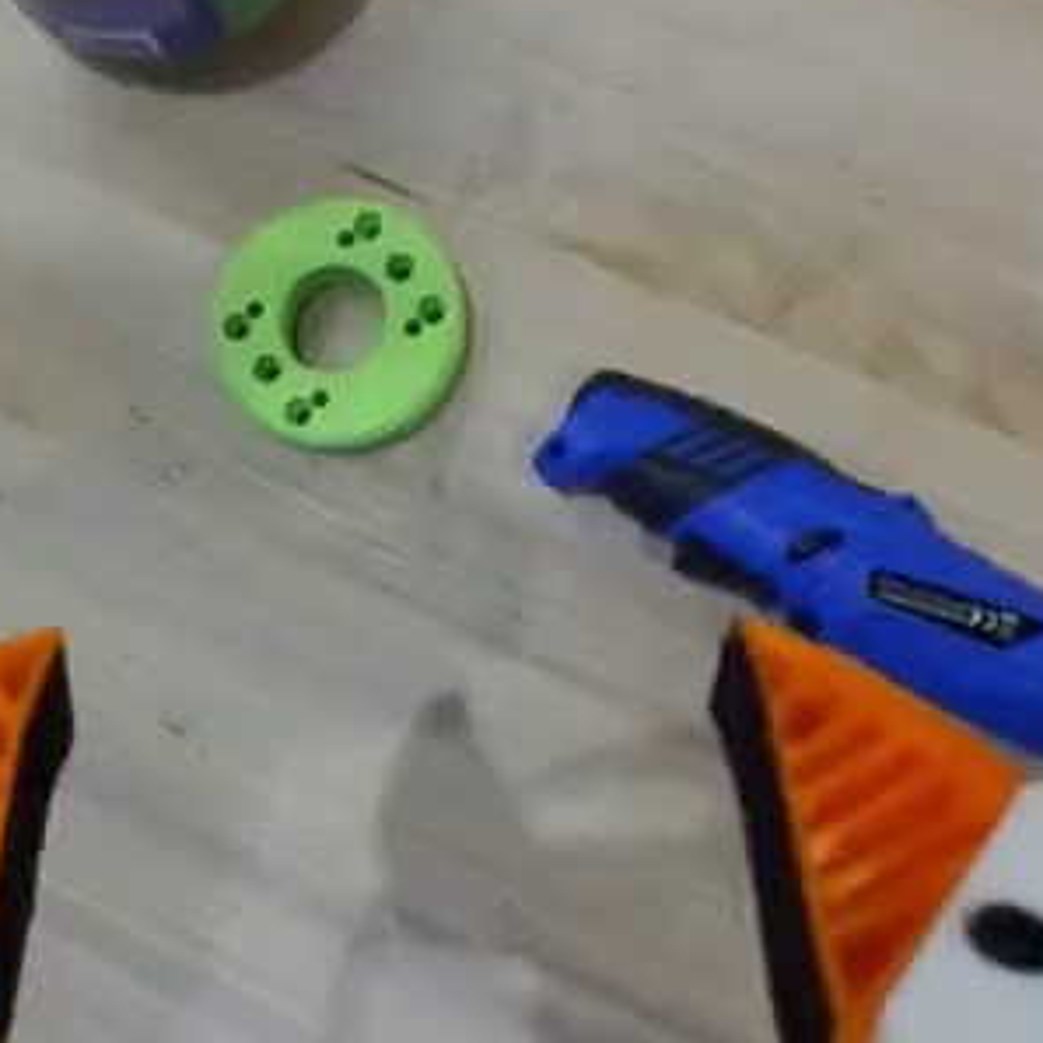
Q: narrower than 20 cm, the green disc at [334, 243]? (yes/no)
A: Yes.
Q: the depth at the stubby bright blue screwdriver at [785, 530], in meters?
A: 0.390 m.
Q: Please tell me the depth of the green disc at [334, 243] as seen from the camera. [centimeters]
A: 44.4 cm.
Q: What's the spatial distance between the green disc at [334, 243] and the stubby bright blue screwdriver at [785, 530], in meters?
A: 0.181 m.
